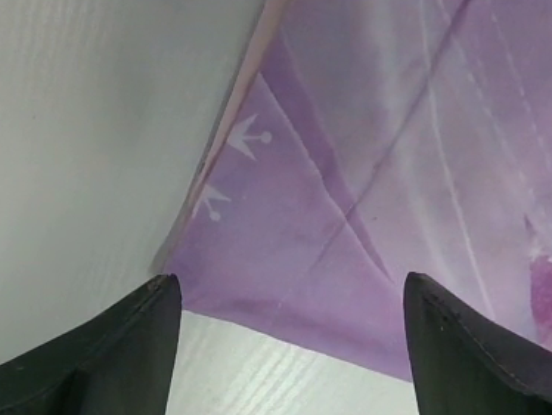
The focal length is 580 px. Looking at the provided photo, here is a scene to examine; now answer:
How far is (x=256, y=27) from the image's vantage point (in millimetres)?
160

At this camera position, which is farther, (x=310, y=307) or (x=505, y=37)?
(x=310, y=307)

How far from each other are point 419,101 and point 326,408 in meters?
0.147

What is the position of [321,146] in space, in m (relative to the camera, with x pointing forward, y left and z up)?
(0.178, -0.014, 0.019)

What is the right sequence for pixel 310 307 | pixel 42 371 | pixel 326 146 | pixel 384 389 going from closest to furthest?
1. pixel 42 371
2. pixel 326 146
3. pixel 310 307
4. pixel 384 389

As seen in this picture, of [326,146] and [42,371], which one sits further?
[326,146]

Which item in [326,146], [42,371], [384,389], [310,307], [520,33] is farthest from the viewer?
[384,389]

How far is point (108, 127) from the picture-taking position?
0.180 m

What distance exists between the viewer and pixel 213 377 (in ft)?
0.799

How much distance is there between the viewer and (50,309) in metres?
0.225

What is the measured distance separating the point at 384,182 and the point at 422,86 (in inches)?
1.31

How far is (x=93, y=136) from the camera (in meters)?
0.182

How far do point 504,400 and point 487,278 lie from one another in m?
0.134

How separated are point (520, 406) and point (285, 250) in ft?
0.431

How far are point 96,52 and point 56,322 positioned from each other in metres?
0.115

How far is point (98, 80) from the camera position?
17.2 centimetres

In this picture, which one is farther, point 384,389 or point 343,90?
point 384,389

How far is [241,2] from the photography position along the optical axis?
0.515 feet

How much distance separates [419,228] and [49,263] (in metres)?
0.134

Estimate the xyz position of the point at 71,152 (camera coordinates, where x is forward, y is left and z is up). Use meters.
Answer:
(0.186, 0.065, 0.017)

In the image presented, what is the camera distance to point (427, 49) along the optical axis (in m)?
0.160

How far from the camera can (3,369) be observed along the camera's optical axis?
8.7 centimetres

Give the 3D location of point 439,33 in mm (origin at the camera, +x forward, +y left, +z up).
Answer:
(158, -45, 48)
